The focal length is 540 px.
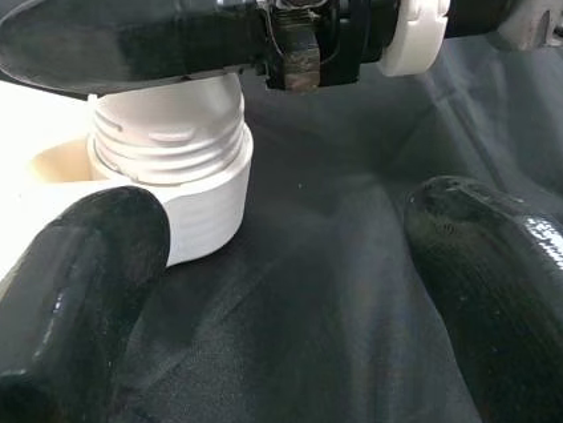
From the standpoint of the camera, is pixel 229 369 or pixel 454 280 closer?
pixel 454 280

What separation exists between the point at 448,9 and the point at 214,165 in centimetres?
6.9

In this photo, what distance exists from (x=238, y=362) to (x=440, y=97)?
0.17 m

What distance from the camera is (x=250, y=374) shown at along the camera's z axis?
0.457ft

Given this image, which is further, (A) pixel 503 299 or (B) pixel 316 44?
(B) pixel 316 44

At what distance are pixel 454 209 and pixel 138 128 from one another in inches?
3.07

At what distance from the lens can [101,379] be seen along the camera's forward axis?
6.7cm

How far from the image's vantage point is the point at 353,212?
0.19 metres

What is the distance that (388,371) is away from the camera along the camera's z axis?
0.15m

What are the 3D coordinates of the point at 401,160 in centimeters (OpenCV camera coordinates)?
(4.8, -2.1, 22.1)

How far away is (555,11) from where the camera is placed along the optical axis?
125 millimetres

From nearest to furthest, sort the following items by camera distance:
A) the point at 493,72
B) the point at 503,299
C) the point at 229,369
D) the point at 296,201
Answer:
the point at 503,299 < the point at 229,369 < the point at 296,201 < the point at 493,72

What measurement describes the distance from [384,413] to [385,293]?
3.6 cm

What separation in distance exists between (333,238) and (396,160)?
0.06m

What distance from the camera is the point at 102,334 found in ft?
0.22

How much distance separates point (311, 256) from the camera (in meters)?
0.17

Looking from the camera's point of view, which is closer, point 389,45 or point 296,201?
point 389,45

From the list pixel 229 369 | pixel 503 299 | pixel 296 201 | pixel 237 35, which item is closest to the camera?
pixel 503 299

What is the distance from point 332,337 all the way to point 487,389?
0.08 metres

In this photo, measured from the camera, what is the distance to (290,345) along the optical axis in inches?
5.79

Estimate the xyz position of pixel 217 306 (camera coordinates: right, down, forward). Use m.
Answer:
(-0.018, 0.026, 0.153)

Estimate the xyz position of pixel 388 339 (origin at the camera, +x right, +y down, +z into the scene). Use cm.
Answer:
(2.9, 3.5, 15.3)

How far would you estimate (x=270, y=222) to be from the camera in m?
0.18
